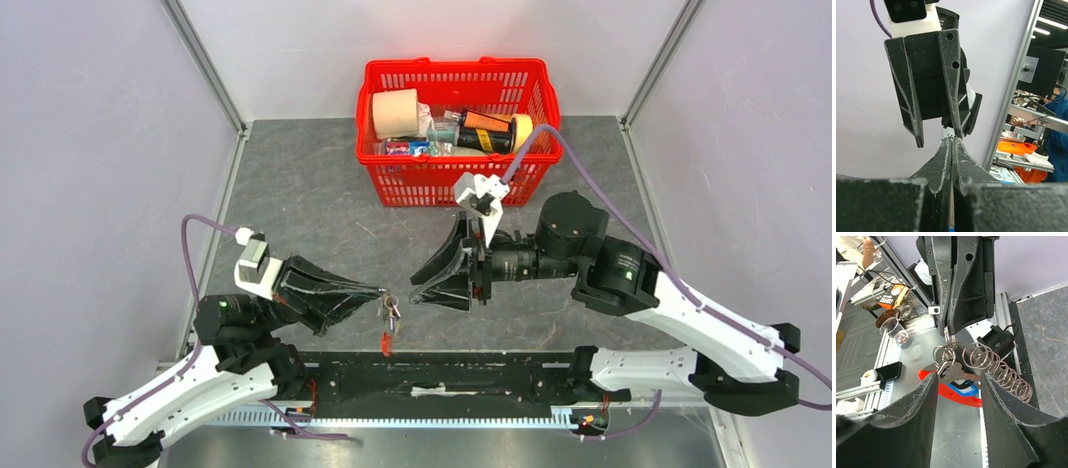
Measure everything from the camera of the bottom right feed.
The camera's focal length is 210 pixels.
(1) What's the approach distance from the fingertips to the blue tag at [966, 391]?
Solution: About 0.9 inches
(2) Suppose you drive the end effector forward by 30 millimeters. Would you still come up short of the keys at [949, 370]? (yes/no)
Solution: No
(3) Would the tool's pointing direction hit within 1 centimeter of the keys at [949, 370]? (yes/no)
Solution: No
